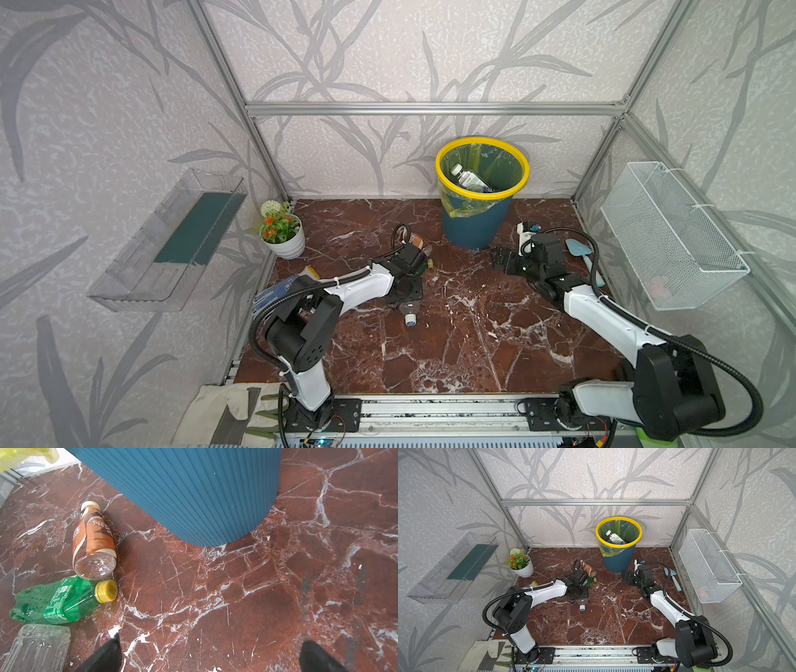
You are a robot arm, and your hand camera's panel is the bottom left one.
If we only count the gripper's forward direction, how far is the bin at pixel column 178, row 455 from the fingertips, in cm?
8.1

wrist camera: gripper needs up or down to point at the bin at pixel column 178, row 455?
up

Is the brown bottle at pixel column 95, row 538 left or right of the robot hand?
left

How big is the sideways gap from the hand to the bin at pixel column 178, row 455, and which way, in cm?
1.8 left

